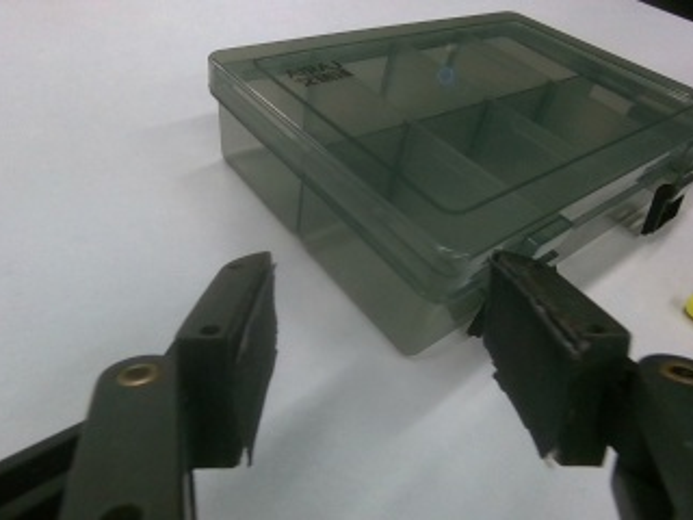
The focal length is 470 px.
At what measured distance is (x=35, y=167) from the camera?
0.623ft

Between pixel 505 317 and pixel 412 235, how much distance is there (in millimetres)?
45

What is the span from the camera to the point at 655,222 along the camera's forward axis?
216mm

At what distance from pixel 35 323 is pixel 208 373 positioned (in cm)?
10.5

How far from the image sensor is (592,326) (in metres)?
0.072

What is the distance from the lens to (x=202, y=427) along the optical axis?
0.071m

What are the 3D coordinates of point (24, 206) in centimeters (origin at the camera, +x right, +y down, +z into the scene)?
(-12.2, -2.0, 17.4)

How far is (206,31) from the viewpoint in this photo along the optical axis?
0.305 meters

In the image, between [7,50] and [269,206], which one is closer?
[269,206]

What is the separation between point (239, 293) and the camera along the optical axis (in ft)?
0.271

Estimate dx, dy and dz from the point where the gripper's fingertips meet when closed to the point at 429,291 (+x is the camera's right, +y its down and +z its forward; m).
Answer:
(0.016, 0.001, 0.017)

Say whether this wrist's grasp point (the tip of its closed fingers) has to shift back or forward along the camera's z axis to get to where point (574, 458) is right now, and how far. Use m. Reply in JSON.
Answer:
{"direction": "back", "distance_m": 0.039}

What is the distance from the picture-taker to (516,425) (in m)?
0.145

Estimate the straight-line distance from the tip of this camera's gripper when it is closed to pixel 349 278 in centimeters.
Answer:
5.1

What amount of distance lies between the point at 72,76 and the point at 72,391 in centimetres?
18.6

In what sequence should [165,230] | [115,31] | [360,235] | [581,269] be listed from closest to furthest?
[360,235] → [165,230] → [581,269] → [115,31]

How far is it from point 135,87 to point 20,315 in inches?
5.83

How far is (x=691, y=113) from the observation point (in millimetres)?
211

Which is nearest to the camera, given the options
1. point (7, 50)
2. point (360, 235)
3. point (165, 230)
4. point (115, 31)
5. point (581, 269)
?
point (360, 235)

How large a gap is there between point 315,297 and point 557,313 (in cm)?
10.2

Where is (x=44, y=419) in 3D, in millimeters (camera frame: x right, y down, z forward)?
(-81, 43, 124)

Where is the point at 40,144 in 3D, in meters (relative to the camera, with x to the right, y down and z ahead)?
(-0.134, -0.051, 0.201)

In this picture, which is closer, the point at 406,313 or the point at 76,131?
the point at 406,313

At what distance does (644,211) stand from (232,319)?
0.227 meters

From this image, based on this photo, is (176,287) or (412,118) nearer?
(176,287)

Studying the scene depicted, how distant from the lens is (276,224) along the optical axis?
190 millimetres

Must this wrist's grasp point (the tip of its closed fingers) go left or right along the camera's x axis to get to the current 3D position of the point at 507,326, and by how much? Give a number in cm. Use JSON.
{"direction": "right", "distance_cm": 2.3}
